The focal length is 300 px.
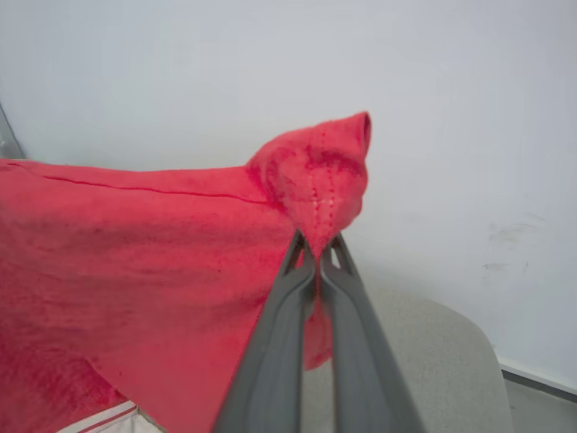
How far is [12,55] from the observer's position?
767 mm

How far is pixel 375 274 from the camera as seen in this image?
74.1 centimetres

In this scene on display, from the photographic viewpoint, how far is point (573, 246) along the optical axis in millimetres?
519

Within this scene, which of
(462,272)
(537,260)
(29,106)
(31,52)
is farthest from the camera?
(29,106)

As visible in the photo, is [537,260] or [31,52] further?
[31,52]

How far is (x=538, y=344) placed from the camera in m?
0.685

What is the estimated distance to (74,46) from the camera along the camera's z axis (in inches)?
26.70

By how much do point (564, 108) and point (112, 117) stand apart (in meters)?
0.935

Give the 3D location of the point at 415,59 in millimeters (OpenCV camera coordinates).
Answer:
(202, -250, 450)

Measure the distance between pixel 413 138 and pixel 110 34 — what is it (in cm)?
64.8

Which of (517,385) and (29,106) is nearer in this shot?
(517,385)

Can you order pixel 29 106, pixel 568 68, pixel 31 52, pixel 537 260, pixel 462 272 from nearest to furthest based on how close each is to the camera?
pixel 568 68 < pixel 537 260 < pixel 462 272 < pixel 31 52 < pixel 29 106

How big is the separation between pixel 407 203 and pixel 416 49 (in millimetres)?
286

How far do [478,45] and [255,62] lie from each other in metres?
0.372

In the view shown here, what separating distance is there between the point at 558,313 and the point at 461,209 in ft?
1.202

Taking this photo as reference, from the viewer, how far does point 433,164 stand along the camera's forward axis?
0.533 metres

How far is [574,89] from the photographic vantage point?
390 millimetres

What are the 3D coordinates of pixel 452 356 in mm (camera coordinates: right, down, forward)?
(258, 221, 442)

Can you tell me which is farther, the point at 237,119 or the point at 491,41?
the point at 237,119

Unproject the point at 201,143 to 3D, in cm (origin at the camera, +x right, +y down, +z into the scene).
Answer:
(-20.1, -16.9, 70.1)

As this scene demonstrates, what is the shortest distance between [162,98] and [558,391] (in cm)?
123.4

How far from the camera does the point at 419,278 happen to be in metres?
0.702

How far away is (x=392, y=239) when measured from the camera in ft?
2.181
